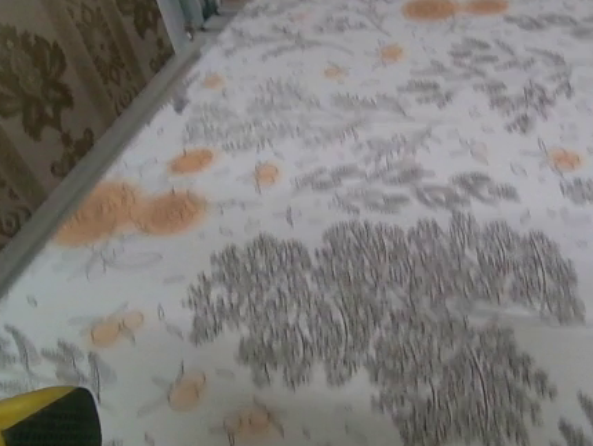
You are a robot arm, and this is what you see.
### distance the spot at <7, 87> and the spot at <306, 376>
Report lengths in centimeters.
Approx. 26.7 cm.

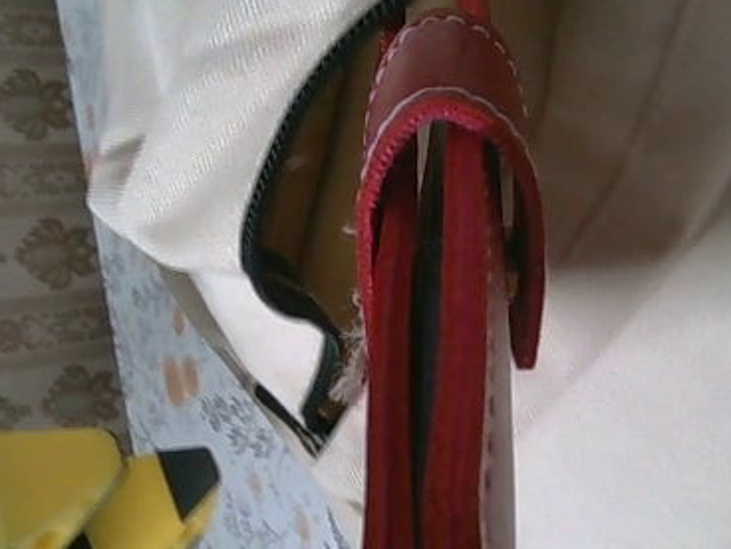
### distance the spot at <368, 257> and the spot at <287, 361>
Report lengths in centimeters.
Approx. 13.0 cm.

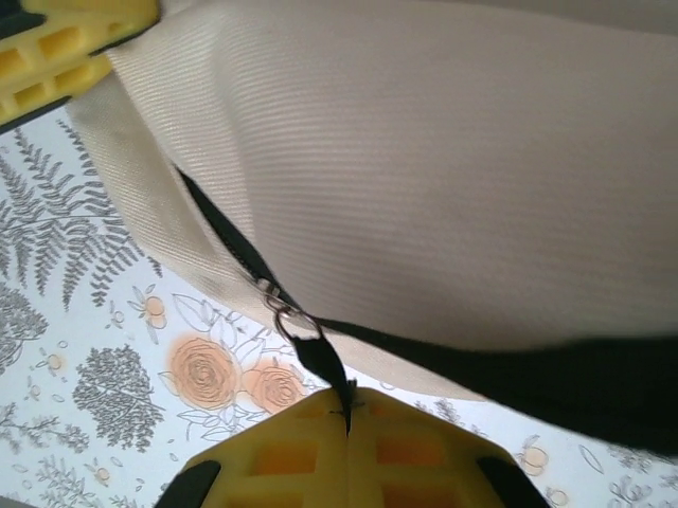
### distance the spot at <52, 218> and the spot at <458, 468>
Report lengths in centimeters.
Approx. 24.4 cm.

